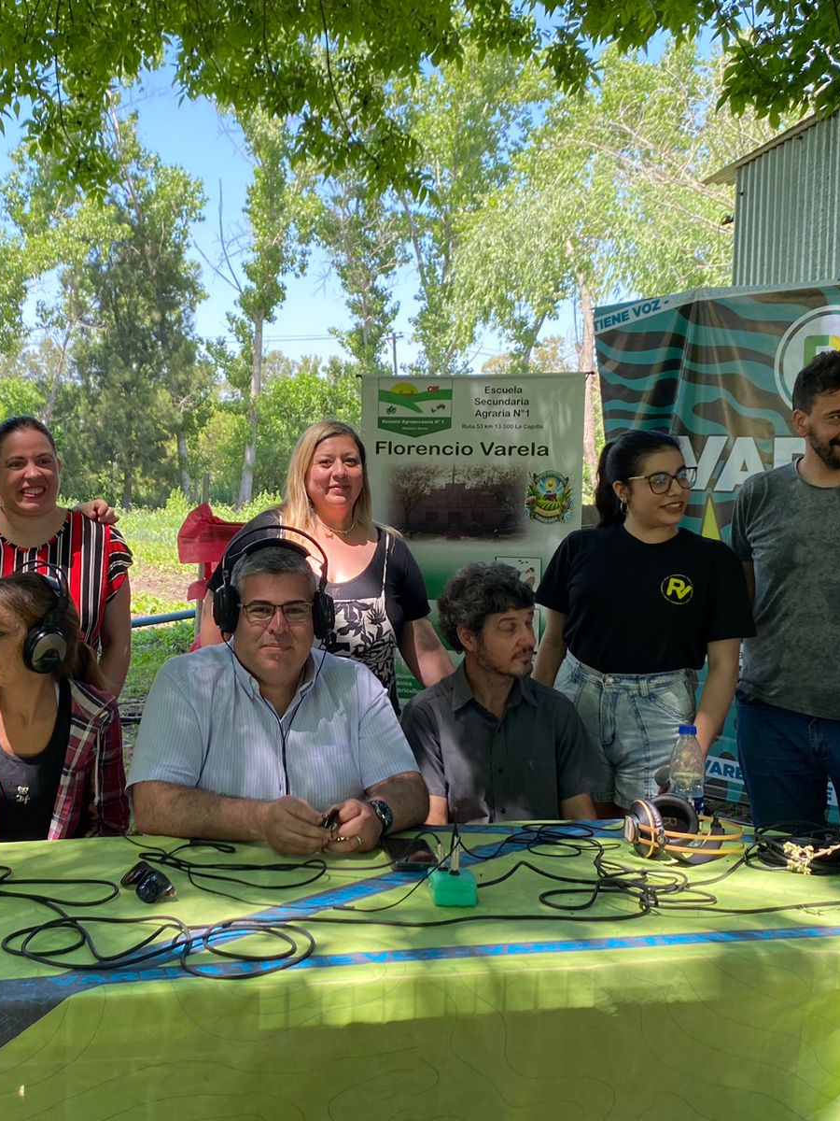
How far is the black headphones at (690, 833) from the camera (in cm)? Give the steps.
Endpoints: (623, 823), (741, 843)
Physical span ~ 29.1 cm
Apparent span = sqrt((741 - 623)**2 + (843 - 823)**2) = 120 px
Focal length ~ 1030 px
Depth = focal length * physical span / apparent span = 1030 * 29.1 / 120 = 249.8 cm
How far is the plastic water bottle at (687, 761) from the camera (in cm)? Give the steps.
Endpoints: (691, 723), (684, 798)
Physical span ~ 20.0 cm
Apparent span = sqrt((691 - 684)**2 + (798 - 723)**2) = 75 px
Depth = focal length * physical span / apparent span = 1030 * 20.0 / 75 = 274.7 cm
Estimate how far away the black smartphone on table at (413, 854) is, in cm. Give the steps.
Endpoints: (383, 851), (436, 853)
Physical span ~ 12.1 cm
Apparent span = sqrt((436 - 383)**2 + (853 - 851)**2) = 53 px
Depth = focal length * physical span / apparent span = 1030 * 12.1 / 53 = 235.2 cm
